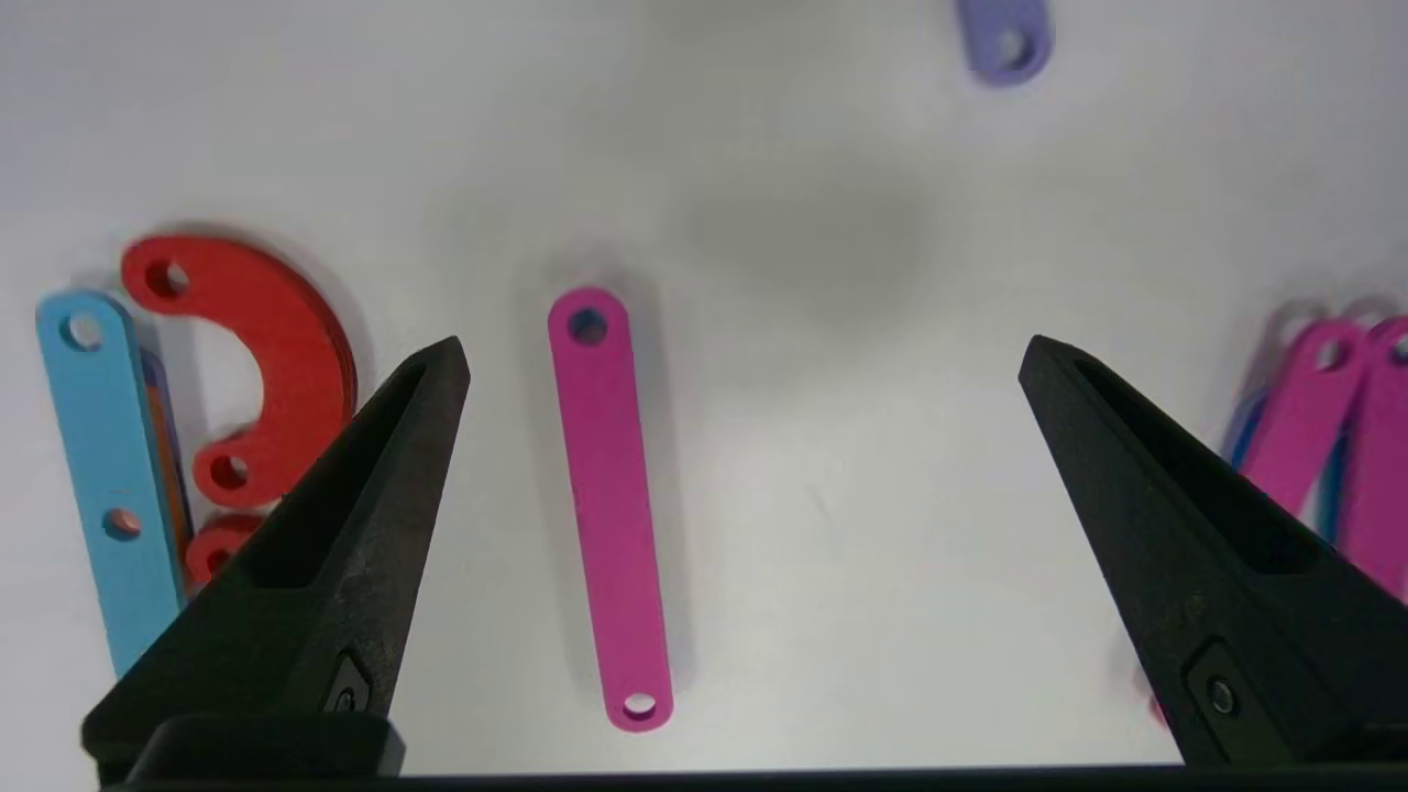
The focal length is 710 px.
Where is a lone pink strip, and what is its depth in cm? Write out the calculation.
Position in the image: (609, 507)
Edges: (577, 513), (650, 505)
Apparent size = sqrt((650 - 577)^2 + (513 - 505)^2) = 73 px
Physical size: about 2.0 cm
Distance = focal length * physical size / apparent size = 710 * 2.0 / 73 = 19.5 cm
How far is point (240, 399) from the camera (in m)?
0.185
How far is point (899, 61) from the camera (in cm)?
17.2
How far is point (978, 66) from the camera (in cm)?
17.0
